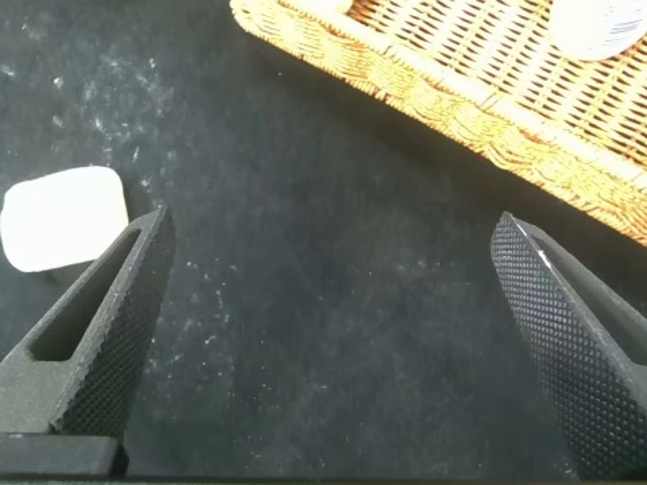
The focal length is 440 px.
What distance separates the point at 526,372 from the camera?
263mm

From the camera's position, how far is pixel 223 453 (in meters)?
0.275

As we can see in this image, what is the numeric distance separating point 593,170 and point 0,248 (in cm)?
37.7

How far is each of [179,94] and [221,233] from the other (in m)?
0.104

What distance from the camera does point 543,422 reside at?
10.21 inches

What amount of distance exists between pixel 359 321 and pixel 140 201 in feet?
0.558

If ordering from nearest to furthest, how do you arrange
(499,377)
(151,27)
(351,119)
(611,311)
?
(611,311), (499,377), (351,119), (151,27)

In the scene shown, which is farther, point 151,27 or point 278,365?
point 151,27

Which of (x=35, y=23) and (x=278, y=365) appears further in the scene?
(x=35, y=23)

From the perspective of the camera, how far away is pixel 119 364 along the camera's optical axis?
8.8 centimetres

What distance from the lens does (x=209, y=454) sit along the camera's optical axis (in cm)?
27.6

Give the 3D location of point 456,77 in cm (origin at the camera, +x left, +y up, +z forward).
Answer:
(-6.4, 8.0, 21.5)

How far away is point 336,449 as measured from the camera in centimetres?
26.9

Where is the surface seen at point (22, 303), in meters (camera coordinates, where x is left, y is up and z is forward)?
(0.215, -0.044, 0.298)

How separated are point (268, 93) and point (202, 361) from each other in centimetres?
18.5

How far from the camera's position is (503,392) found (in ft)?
0.863

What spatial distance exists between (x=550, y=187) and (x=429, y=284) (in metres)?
0.090

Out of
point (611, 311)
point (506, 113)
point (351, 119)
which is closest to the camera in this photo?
point (611, 311)

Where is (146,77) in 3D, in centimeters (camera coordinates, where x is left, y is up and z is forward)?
(12.7, 11.8, 30.7)

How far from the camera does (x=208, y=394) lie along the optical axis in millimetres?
281

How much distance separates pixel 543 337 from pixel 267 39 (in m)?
0.268

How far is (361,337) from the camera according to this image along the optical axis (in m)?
0.274

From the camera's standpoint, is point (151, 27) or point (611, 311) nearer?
point (611, 311)
